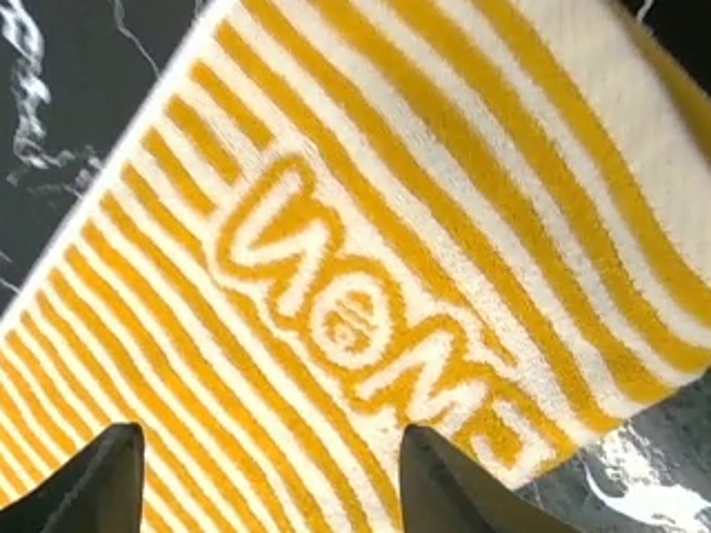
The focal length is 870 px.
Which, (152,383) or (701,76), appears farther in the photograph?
(152,383)

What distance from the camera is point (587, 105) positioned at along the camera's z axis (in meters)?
0.21

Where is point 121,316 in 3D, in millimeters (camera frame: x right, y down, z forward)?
(-89, 19, 324)

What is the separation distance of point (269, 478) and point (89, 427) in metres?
0.09

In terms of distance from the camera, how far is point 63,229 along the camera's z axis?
339 millimetres

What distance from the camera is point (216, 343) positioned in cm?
30.3

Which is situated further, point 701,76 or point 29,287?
point 29,287

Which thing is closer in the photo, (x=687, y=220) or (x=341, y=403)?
(x=687, y=220)

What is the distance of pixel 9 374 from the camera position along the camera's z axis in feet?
1.22

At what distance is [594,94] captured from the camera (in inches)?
8.40

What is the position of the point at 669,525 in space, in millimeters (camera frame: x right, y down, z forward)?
(92, 76, 258)

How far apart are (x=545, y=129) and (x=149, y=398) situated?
18.4 cm

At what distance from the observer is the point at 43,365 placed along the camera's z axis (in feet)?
1.17

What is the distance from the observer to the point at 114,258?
314 mm

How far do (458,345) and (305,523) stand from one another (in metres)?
0.10

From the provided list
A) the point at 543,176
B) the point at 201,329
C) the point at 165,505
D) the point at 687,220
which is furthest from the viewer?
the point at 165,505

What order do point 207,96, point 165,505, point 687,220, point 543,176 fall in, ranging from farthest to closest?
1. point 165,505
2. point 207,96
3. point 543,176
4. point 687,220

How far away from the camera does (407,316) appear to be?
26.2 centimetres

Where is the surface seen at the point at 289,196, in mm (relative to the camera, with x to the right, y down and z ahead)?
(-21, -21, 270)

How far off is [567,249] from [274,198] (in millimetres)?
93

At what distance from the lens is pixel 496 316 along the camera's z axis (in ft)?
0.81

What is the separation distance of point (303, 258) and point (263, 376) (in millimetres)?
48

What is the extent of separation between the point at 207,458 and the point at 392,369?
0.09m
